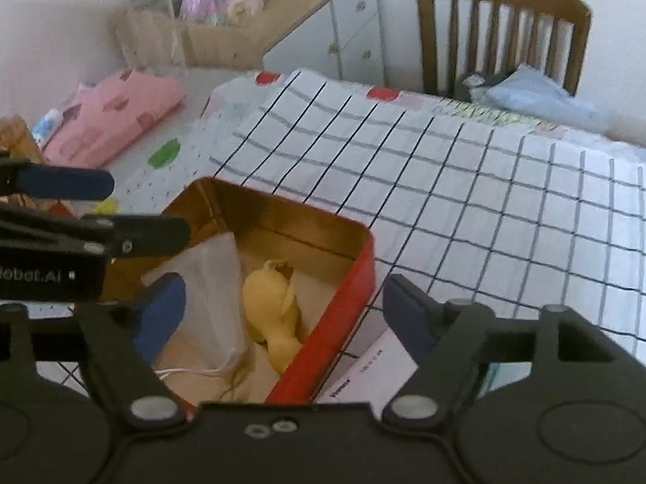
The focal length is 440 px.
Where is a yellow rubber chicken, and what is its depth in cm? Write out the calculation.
Location: (275, 308)
Endpoints: (246, 324), (301, 312)
Size in pixels = √((301 - 246)² + (324 - 312)²) = 56 px
Real size ≈ 4.3 cm
Depth = focal length · real size / size in pixels = 440 · 4.3 / 56 = 33.8 cm
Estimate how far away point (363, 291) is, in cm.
32.8
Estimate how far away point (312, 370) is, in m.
0.28
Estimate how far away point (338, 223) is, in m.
0.35
